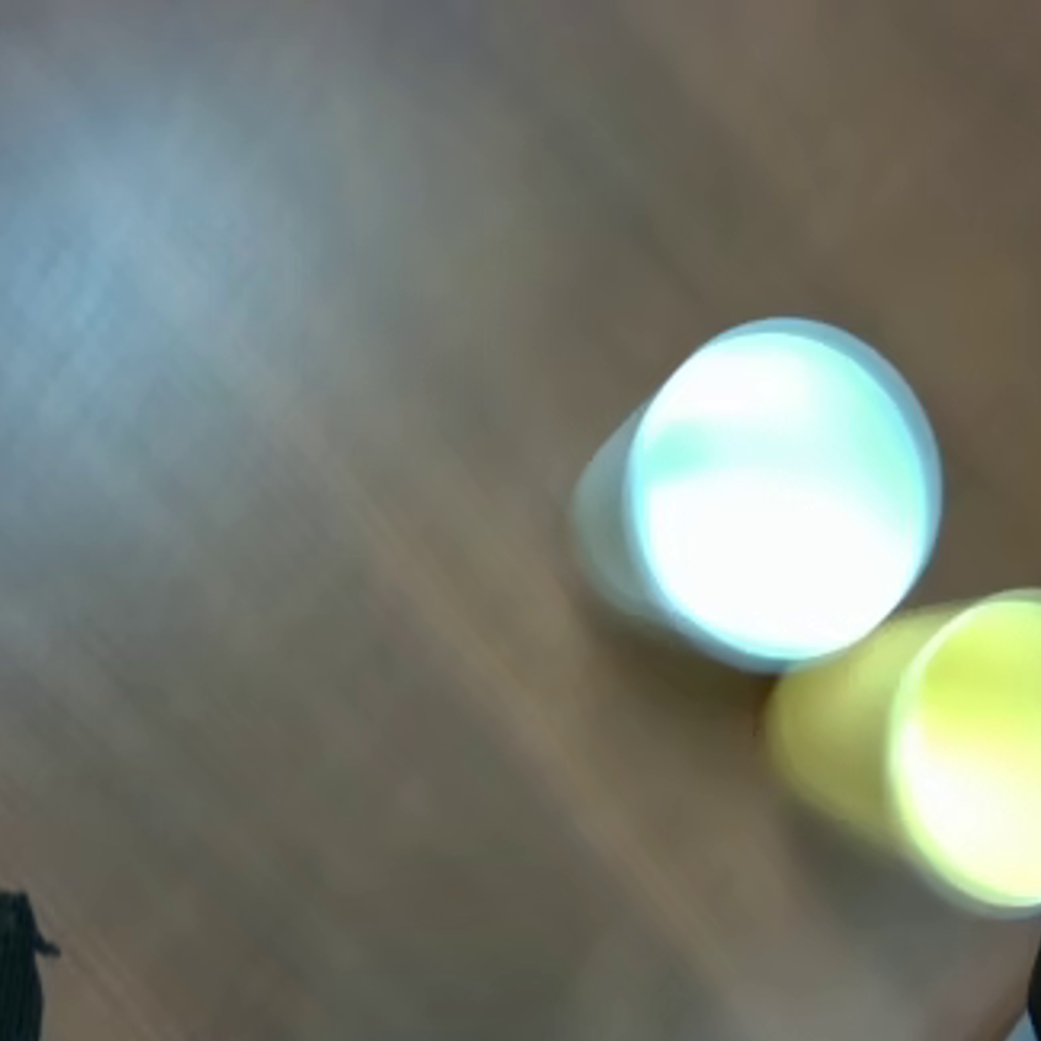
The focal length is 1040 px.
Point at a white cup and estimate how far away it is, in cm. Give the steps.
Location: (757, 491)
Edges: (658, 393), (882, 618)
Size in the image = sqrt((882 - 658)**2 + (618 - 393)**2) = 317 px
Actual size ~ 7.7 cm
Distance = focal length * actual size / size in the image = 1040 * 7.7 / 317 = 25.3 cm
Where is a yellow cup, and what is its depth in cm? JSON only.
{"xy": [965, 738], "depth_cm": 31.4}
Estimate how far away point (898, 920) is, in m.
0.34
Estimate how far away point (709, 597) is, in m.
0.24
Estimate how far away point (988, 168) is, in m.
0.37
